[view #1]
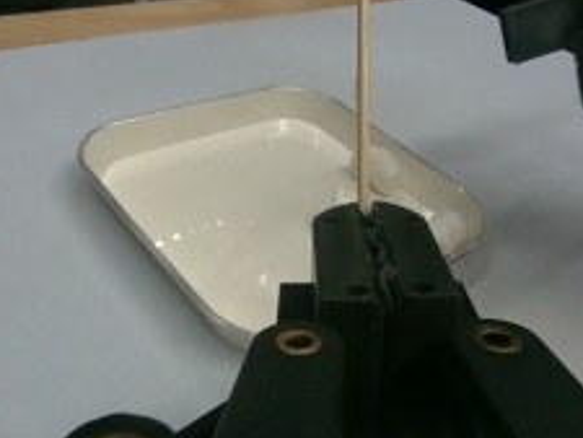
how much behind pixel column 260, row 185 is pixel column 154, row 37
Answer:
115 millimeters.
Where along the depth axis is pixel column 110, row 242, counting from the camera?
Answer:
238 millimeters.
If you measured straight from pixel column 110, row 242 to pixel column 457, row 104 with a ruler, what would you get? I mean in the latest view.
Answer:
263 millimeters.
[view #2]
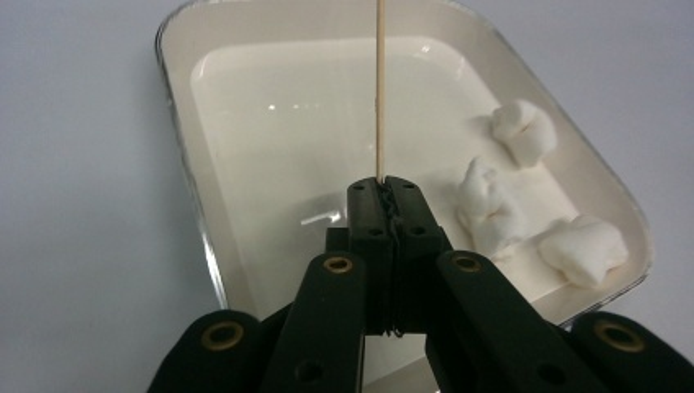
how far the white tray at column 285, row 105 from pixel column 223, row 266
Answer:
69 millimeters.
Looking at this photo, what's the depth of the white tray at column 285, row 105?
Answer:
139 millimeters.
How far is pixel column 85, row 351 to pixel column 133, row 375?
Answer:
13 millimeters.
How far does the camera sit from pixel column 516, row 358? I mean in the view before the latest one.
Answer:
67 millimeters.
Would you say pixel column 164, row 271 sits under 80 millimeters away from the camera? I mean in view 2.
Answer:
Nope.
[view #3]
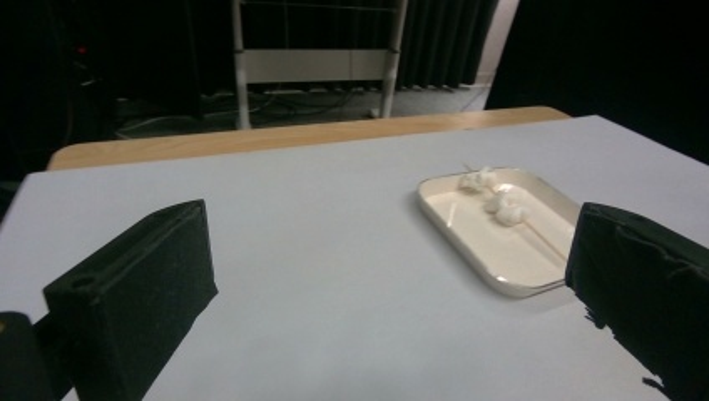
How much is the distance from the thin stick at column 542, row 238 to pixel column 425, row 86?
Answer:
2235 millimeters.
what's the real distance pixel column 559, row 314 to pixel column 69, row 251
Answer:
367 millimeters.
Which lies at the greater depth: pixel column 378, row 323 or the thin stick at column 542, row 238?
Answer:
The thin stick at column 542, row 238.
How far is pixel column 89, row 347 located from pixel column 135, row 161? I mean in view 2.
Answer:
56 millimeters.
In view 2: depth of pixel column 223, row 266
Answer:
98 millimeters.
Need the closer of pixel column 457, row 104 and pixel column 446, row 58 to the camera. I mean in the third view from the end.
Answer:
Pixel column 457, row 104.
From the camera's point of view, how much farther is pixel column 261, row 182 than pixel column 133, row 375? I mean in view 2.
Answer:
33 millimeters.
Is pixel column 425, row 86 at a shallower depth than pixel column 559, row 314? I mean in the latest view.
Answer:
Nope.
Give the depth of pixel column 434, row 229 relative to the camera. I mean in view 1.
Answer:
279 millimeters.
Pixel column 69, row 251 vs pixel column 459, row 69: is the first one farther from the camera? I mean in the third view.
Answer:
Nope.
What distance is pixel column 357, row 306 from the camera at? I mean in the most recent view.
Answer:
255 millimeters.
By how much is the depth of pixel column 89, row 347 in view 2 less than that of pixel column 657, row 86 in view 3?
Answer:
778 millimeters.
